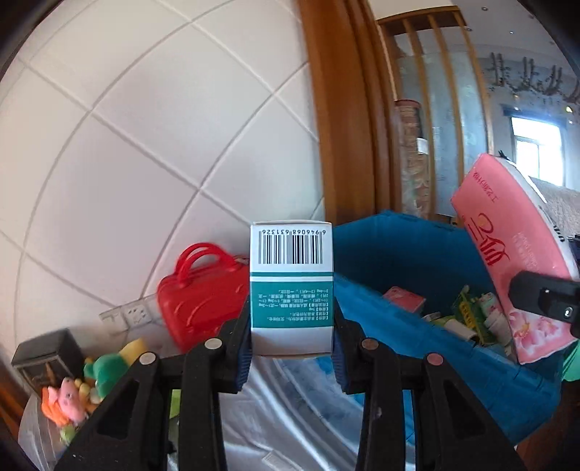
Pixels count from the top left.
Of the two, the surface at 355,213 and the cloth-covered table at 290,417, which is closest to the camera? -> The cloth-covered table at 290,417
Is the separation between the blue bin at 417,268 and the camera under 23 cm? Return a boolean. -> False
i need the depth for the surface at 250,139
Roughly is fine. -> 64 cm
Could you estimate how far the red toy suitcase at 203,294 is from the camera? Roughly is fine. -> 48 cm
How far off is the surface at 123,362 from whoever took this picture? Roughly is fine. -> 35 cm
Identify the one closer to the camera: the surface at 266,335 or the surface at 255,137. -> The surface at 266,335
